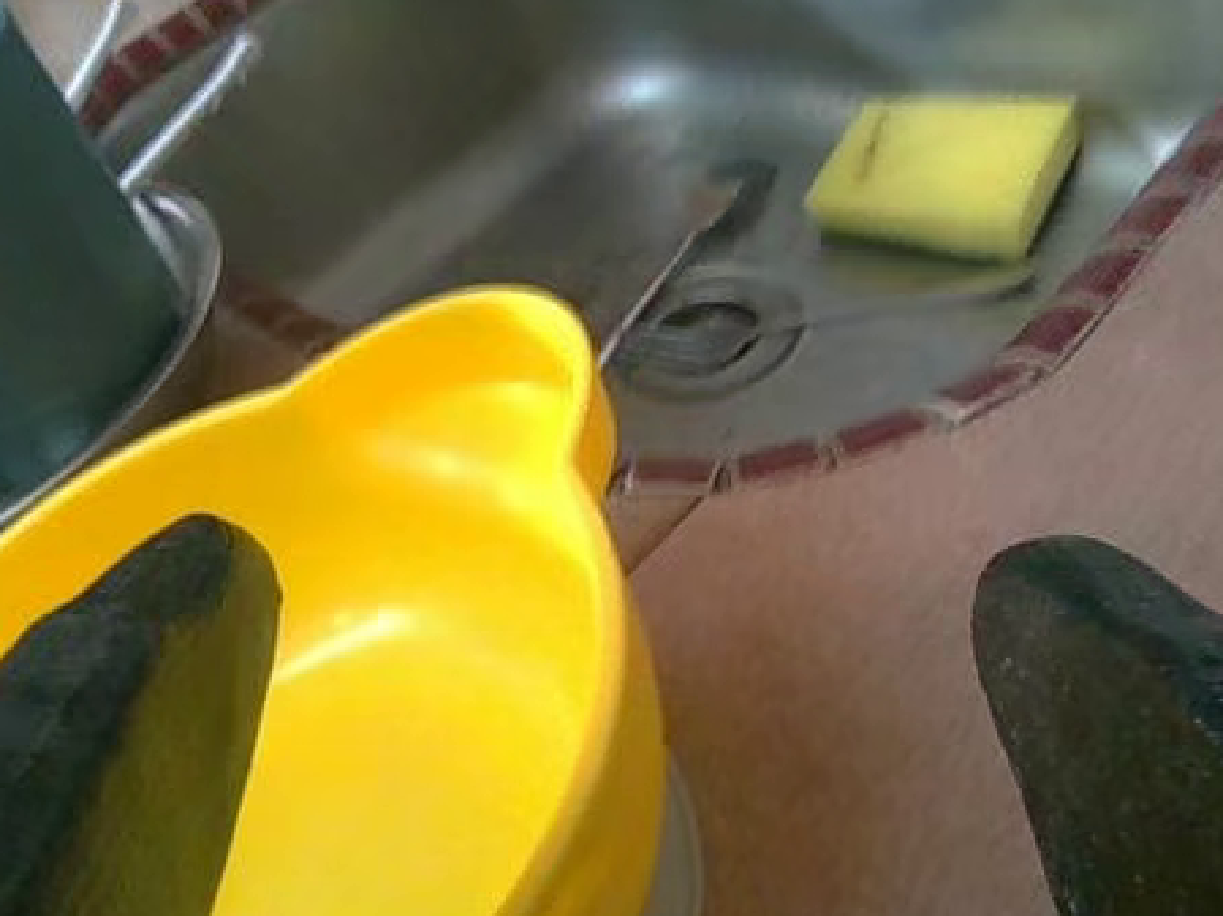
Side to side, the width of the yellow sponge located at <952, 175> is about 100 mm.
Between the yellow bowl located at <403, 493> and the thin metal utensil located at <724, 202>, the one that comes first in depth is the yellow bowl.
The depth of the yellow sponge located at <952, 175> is 451 mm.
